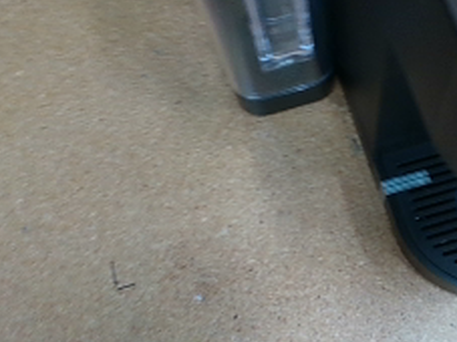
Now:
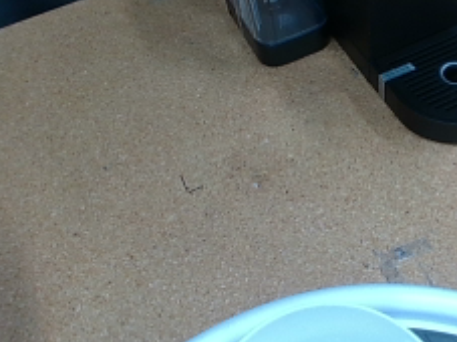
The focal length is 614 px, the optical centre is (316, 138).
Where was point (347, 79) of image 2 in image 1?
[344, 155]
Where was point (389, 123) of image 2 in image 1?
[382, 240]
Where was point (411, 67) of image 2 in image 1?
[425, 178]
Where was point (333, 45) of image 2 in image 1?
[336, 95]
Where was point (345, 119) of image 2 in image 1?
[328, 220]
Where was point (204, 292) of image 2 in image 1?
out of view
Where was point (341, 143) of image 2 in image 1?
[316, 257]
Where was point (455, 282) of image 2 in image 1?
out of view
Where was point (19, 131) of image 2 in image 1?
out of view
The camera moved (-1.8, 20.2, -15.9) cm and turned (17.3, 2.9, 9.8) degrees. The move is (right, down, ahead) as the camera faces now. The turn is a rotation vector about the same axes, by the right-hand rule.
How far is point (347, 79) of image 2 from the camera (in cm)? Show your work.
Same point in image 1: (344, 155)
Lens distortion: small
With the camera's turn undone = (344, 155) rotated by (-17.3, -2.9, -9.8) degrees = (333, 344)
Shift in y = 344 − 79 = 265 px
Pixels from centre = 344 − 138 = 206 px
Depth = (focal length × move down − pixels from centre × move ahead) / shift = (614 × 20.2 − 206 × (-15.9)) / 265 = (12402.8 − (-3275.4)) / 265 = 15678.2 / 265 = 59.2 cm
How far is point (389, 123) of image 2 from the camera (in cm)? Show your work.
Same point in image 1: (382, 240)
Lens distortion: small
With the camera's turn undone = (382, 240) rotated by (-17.3, -2.9, -9.8) degrees = (391, 433)
Shift in y = 433 − 123 = 310 px
Pixels from centre = 433 − 138 = 295 px
Depth = (focal length × move down − pixels from centre × move ahead) / shift = (614 × 20.2 − 295 × (-15.9)) / 310 = (12402.8 − (-4690.5)) / 310 = 17093.3 / 310 = 55.1 cm
